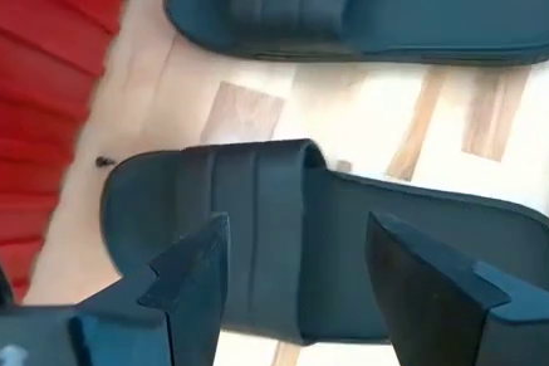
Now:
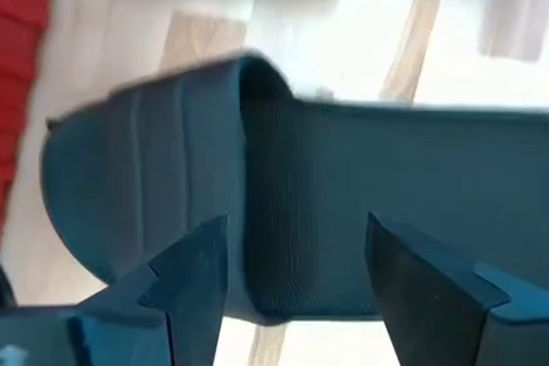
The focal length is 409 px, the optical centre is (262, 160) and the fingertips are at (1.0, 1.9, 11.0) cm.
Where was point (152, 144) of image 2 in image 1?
[223, 199]
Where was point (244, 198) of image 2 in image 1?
[300, 250]
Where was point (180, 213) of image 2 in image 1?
[246, 258]
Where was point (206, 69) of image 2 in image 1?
[274, 144]
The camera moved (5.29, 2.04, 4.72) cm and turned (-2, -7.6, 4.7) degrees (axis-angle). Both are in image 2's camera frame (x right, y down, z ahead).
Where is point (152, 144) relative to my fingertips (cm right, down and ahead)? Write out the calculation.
Same point in image 1: (223, 199)
Lens distortion: small
Corrected for the turn = (223, 199) rotated by (2, 7.6, -4.7) degrees = (280, 185)
Disparity in x = 280 - 152 = 128 px
Pixels from centre = 280 - 262 = 18 px
Depth = (focal length * move right - pixels from centre * move ahead) / disparity = (409 * 5.29 - 18 * 4.72) / 128 = (2163.61 - 84.96) / 128 = 2078.65 / 128 = 16.2 cm
Right of the camera = (x - centre x) * depth / focal length = (152 - 262) * 16.2 / 409 = -4.4 cm
Down from the camera = (y - centre y) * depth / focal length = (144 - 160) * 16.2 / 409 = -0.6 cm
Offset = (right, down, depth) - fingertips = (-4.4, -0.6, 16.2) - (1.0, 1.9, 11.0) = (-5.4, -2.5, 5.2) cm
Would closing now pinch that exact spot? no
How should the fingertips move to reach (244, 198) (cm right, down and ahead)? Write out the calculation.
Same point in image 1: (300, 250)
Lens distortion: small
Corrected for the turn = (300, 250) rotated by (2, 7.6, -4.7) degrees = (362, 231)
Disparity in x = 362 - 244 = 118 px
Pixels from centre = 362 - 262 = 100 px
Depth = (focal length * move right - pixels from centre * move ahead) / disparity = (409 * 5.29 - 100 * 4.72) / 118 = (2163.61 - 472) / 118 = 1691.61 / 118 = 14.3 cm
Right of the camera = (x - centre x) * depth / focal length = (244 - 262) * 14.3 / 409 = -0.6 cm
Down from the camera = (y - centre y) * depth / focal length = (198 - 160) * 14.3 / 409 = 1.3 cm
Offset = (right, down, depth) - fingertips = (-0.6, 1.3, 14.3) - (1.0, 1.9, 11.0) = (-1.6, -0.6, 3.3) cm
Would closing now pinch that exact spot? no
